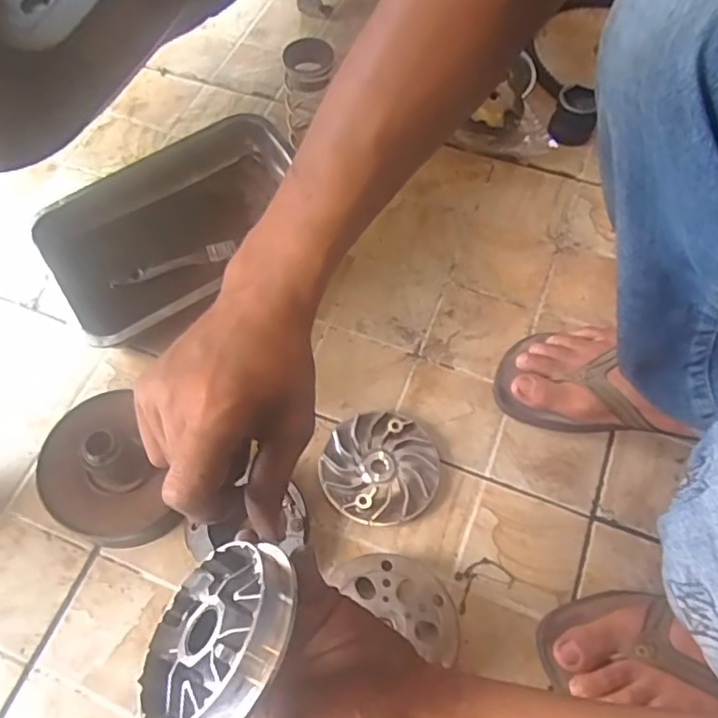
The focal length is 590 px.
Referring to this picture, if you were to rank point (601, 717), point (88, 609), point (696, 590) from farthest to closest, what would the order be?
1. point (88, 609)
2. point (601, 717)
3. point (696, 590)

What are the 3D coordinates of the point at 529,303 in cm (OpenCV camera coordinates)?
(18.3, -5.9, 65.6)

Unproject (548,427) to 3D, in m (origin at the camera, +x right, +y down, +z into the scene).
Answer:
(0.181, 0.068, 0.579)

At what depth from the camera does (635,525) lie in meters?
0.542

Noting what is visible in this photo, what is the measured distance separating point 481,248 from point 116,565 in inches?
20.02

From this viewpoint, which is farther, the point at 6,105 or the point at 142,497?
the point at 142,497

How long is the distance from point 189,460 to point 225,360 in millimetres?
49

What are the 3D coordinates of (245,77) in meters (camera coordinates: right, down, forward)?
(-0.159, -0.388, 0.831)

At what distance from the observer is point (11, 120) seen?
400mm

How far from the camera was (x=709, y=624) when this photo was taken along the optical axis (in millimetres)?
174

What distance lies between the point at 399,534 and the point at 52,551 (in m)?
0.316

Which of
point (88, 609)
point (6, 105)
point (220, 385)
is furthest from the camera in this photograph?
point (88, 609)

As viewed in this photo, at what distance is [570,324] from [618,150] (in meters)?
0.348

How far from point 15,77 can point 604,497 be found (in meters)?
0.570

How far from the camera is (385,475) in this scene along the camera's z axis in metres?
0.548

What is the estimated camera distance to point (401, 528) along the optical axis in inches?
20.80

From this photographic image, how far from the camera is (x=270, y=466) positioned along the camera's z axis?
290mm

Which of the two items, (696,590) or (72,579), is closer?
(696,590)

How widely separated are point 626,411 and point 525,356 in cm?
10.2

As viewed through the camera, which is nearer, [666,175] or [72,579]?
[666,175]

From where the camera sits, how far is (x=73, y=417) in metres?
0.529

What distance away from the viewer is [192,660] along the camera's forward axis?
27.0 centimetres

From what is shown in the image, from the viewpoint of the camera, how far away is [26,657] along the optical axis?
46.4cm
